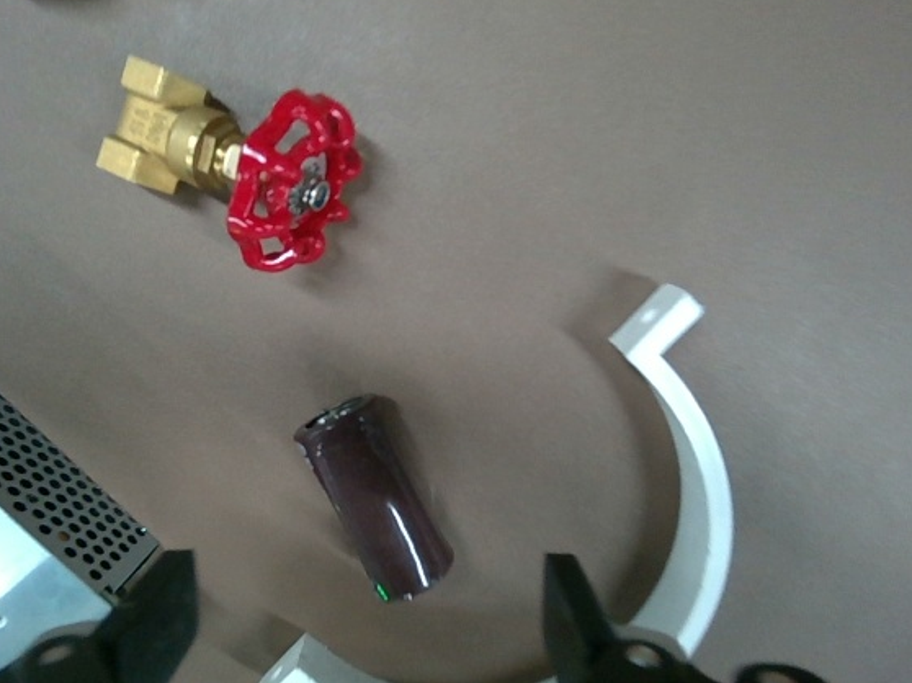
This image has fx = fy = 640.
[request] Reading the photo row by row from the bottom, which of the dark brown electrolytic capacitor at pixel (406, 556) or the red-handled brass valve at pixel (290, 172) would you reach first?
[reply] the dark brown electrolytic capacitor
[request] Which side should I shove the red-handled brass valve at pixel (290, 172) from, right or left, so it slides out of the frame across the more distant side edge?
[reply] left
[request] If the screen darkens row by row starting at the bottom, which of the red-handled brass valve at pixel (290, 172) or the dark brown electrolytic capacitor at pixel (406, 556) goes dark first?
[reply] the dark brown electrolytic capacitor
